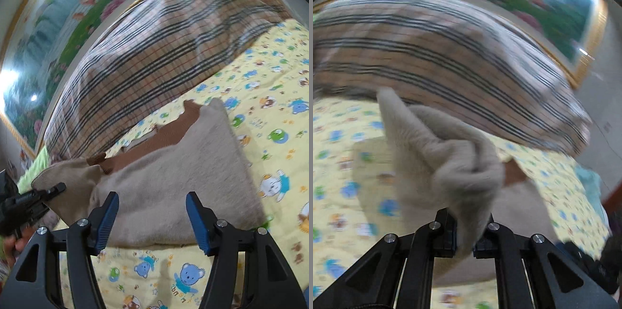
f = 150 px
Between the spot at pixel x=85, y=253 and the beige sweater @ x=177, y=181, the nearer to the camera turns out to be the spot at pixel x=85, y=253.
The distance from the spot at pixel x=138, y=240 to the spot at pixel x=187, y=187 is 103 millimetres.
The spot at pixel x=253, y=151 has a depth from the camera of 153 millimetres.
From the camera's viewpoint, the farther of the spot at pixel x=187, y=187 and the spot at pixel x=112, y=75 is the spot at pixel x=112, y=75.
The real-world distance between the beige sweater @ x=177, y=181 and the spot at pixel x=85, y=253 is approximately 164 millimetres.
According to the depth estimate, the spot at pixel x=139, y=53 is 378 millimetres from the camera.
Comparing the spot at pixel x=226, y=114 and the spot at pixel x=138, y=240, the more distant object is the spot at pixel x=226, y=114.
